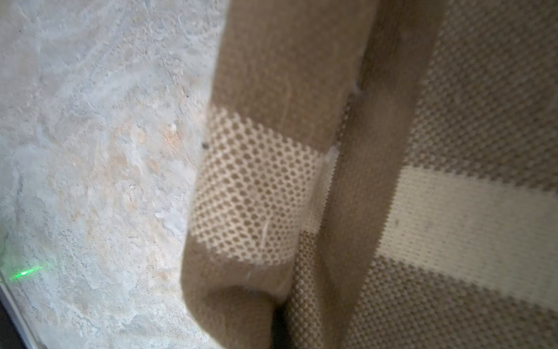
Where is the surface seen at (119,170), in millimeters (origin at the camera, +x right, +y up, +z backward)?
(-100, 2, -132)

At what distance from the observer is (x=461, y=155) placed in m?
0.072

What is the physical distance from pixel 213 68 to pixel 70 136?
11.4 cm

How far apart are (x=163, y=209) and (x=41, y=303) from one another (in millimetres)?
133

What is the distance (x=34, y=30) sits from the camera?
0.158 m

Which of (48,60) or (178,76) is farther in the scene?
(48,60)

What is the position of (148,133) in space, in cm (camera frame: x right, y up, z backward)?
(-7.7, 2.2, -12.8)

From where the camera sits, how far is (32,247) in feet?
0.495

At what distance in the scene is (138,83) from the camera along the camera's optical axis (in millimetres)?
131

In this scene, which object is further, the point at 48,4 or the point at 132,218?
the point at 48,4

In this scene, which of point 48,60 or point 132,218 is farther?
point 48,60

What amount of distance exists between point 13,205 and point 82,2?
15.1 centimetres

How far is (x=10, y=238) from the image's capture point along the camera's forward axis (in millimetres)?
158

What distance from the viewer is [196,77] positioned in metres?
0.121

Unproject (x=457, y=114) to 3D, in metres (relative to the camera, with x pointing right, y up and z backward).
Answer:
(0.053, 0.016, -0.072)

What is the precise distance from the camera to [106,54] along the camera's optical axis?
139mm

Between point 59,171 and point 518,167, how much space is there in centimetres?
23.6

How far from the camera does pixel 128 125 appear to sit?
132 mm

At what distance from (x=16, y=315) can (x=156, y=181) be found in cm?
16.6

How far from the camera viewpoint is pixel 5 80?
166 mm

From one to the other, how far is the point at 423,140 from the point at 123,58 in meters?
0.163
